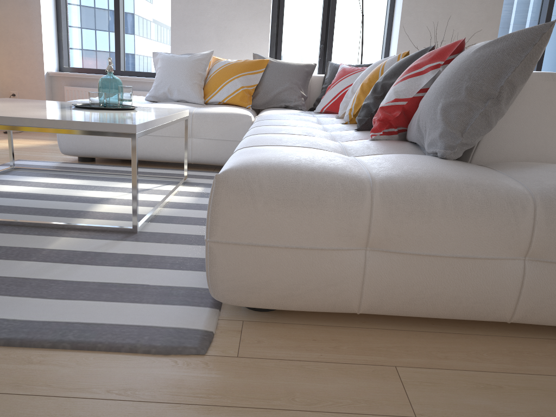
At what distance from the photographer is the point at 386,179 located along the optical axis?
1.24 meters

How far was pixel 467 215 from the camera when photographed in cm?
121

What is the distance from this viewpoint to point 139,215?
2.19 meters

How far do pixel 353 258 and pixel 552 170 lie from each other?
656 mm

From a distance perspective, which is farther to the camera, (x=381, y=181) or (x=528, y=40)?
(x=528, y=40)

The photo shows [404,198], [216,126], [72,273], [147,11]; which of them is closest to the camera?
[404,198]

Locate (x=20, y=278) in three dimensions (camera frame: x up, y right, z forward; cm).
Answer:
(-21, -78, 145)

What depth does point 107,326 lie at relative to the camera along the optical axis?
1212mm

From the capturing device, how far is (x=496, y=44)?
4.83 feet

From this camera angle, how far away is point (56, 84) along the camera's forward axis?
515 cm

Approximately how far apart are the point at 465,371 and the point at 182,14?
180 inches

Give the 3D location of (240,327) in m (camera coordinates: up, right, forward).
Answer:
(-0.32, -0.10, 1.27)

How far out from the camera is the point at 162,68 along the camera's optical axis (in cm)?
388

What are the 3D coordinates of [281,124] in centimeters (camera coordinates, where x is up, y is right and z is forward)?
(44, 2, 251)

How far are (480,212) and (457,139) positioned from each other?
0.34 m

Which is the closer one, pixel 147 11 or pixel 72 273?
pixel 72 273

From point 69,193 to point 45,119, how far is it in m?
0.73

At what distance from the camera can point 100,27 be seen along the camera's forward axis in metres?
5.30

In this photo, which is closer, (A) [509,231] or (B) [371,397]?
(B) [371,397]

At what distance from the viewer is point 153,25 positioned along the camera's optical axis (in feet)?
17.4

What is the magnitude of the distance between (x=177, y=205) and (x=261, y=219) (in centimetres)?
128

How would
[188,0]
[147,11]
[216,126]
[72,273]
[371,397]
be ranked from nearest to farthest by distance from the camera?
[371,397]
[72,273]
[216,126]
[188,0]
[147,11]

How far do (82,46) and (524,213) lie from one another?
5310 millimetres
